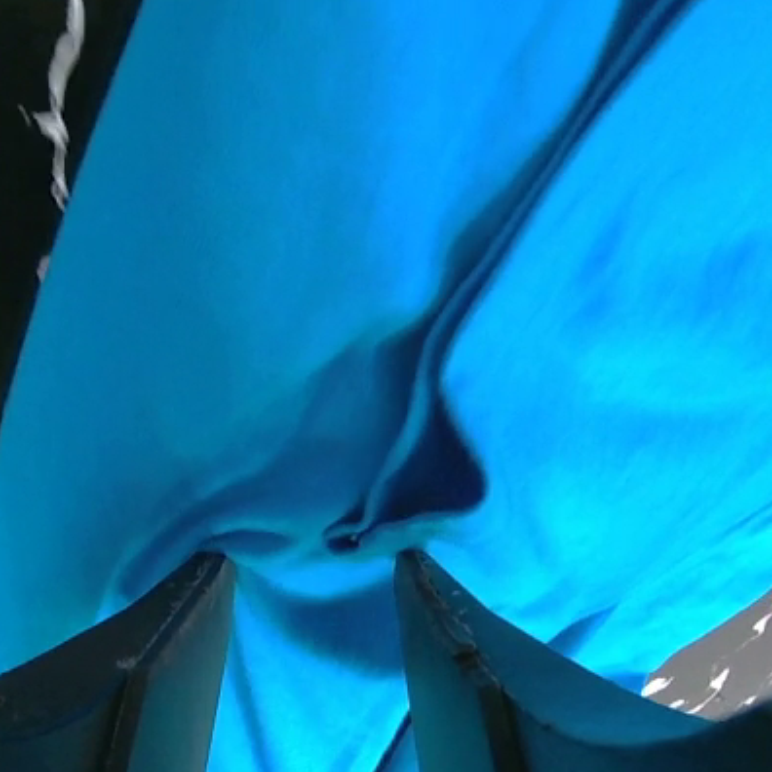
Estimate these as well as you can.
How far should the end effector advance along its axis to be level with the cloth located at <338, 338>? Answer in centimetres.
The cloth located at <338, 338> is 1.5cm ahead.
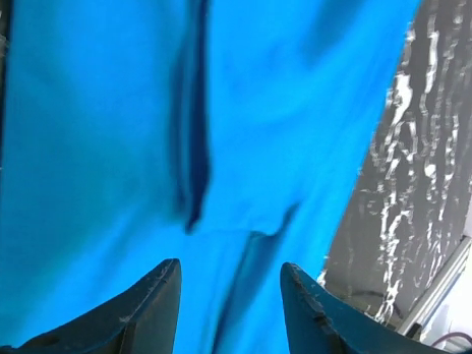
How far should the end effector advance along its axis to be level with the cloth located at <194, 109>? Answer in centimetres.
The cloth located at <194, 109> is 6.4cm ahead.
